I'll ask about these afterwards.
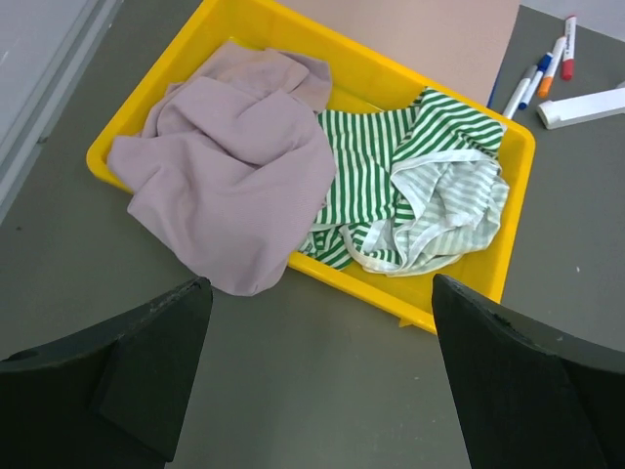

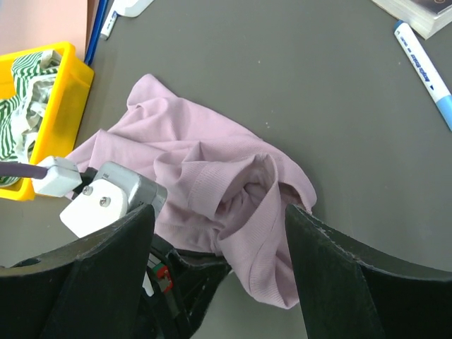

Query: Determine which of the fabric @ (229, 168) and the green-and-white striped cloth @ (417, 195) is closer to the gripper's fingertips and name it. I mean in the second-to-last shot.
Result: fabric
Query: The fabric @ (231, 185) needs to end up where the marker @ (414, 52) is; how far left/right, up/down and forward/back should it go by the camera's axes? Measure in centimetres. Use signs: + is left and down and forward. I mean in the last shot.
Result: (-17.4, -12.5, 1.5)
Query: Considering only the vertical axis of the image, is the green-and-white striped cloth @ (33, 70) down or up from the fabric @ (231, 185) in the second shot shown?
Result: up
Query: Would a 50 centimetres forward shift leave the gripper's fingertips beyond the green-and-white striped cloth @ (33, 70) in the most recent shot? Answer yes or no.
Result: Yes.
